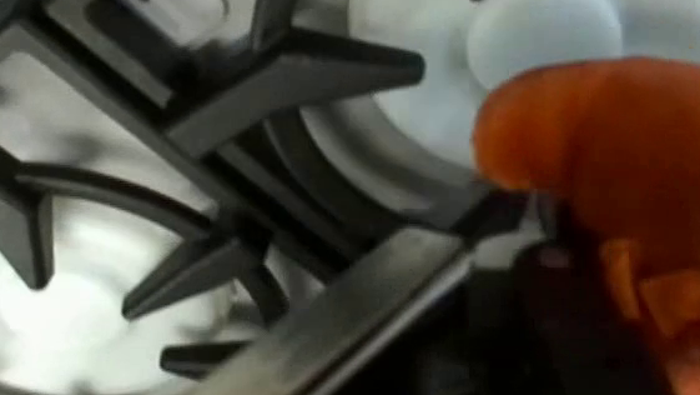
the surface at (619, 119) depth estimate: 13.4 centimeters
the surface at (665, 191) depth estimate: 12.7 centimeters
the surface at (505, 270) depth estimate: 12.6 centimeters
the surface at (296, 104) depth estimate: 18.2 centimeters
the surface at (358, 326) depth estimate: 11.5 centimeters
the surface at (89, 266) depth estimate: 22.7 centimeters
